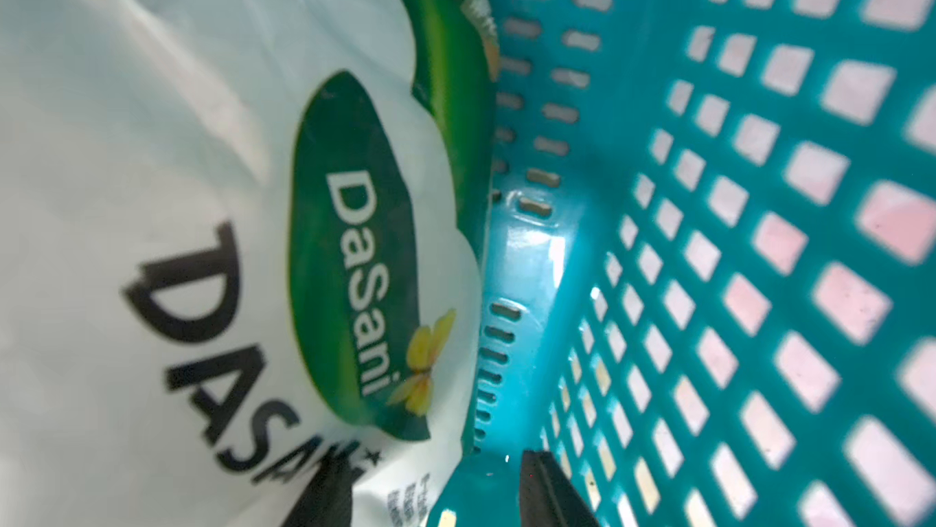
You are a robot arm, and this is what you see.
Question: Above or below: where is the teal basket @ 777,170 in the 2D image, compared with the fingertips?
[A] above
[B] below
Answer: [A]

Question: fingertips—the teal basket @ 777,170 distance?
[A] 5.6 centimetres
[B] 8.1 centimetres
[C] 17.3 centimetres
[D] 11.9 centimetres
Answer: [B]

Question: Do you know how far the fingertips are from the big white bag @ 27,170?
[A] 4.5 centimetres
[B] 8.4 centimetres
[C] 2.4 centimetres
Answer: [B]

